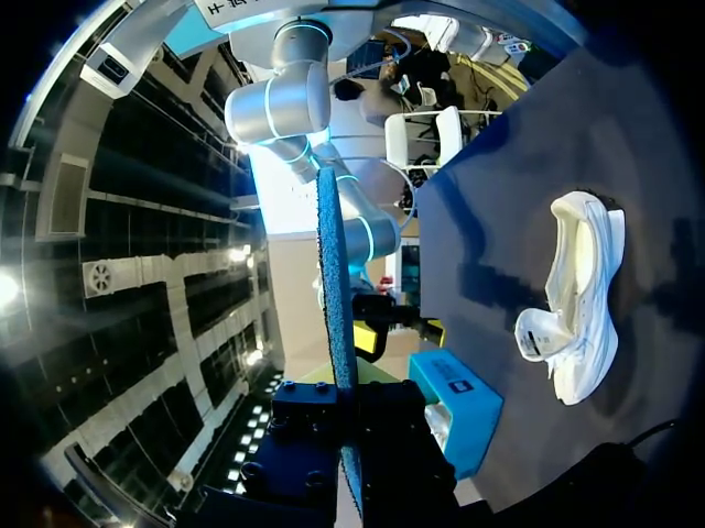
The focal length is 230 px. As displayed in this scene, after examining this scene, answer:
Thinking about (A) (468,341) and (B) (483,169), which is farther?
(A) (468,341)

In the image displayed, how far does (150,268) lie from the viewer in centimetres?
319.3

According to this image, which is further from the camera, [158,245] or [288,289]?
[158,245]

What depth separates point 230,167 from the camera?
19.129ft

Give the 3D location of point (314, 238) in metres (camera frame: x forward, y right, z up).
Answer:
(2.349, -0.368, 0.319)

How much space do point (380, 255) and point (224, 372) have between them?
626.3cm

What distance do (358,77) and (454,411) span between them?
2.811 m

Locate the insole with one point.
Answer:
[336,298]

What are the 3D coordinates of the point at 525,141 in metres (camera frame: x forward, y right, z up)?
(0.301, 0.337, 0.247)

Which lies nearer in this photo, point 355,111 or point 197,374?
point 355,111

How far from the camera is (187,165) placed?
413.5 centimetres

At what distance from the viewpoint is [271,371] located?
7.109 meters

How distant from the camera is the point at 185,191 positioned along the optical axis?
4.151m

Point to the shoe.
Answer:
(578, 290)

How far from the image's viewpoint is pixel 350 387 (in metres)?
0.078

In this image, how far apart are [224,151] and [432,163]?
643.2cm

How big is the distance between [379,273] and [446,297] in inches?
64.51

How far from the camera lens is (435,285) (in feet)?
2.850

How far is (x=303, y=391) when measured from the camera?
0.252 feet
